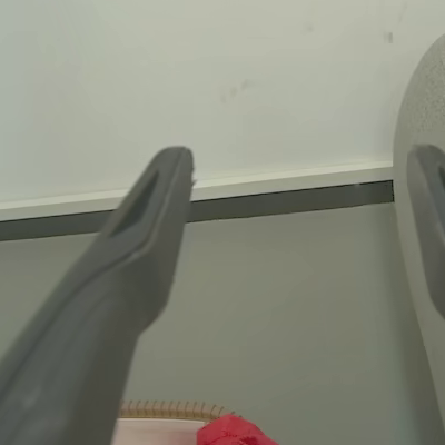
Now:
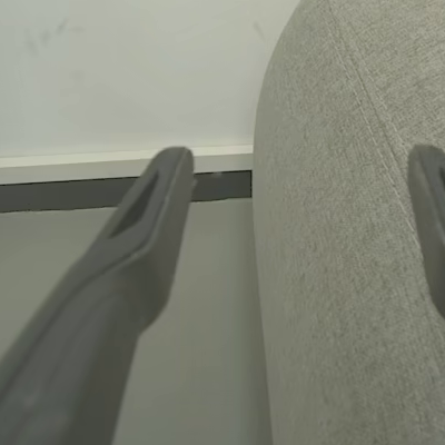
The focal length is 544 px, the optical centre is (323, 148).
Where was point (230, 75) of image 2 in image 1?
[367, 107]
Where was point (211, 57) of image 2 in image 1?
[353, 95]
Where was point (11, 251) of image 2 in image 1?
[216, 246]
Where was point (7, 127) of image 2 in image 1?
[210, 156]
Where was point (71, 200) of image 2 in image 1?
[253, 208]
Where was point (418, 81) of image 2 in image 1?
out of view
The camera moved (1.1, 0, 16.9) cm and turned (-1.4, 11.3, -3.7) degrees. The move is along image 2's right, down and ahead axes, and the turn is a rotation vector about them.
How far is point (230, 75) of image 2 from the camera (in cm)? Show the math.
In image 1: (367, 107)
Lens distortion: small
Corrected for the turn = (367, 107) rotated by (1.4, -11.3, 3.7) degrees = (262, 93)
Shift in x = 262 − 230 = 32 px
Pixels from centre = 262 − 323 = -61 px
Depth = (focal length × move right − pixels from centre × move ahead) ÷ shift = (544 × 1.1 − (-61) × 16.9) ÷ 32 = (598.4 − (-1030.9)) ÷ 32 = 1629.3 ÷ 32 = 50.9 cm
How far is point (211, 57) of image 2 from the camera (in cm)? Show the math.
In image 1: (353, 95)
Lens distortion: small
Corrected for the turn = (353, 95) rotated by (1.4, -11.3, 3.7) degrees = (249, 80)
Shift in x = 249 − 211 = 38 px
Pixels from centre = 249 − 323 = -74 px
Depth = (focal length × move right − pixels from centre × move ahead) ÷ shift = (544 × 1.1 − (-74) × 16.9) ÷ 38 = (598.4 − (-1250.6)) ÷ 38 = 1849 ÷ 38 = 48.7 cm
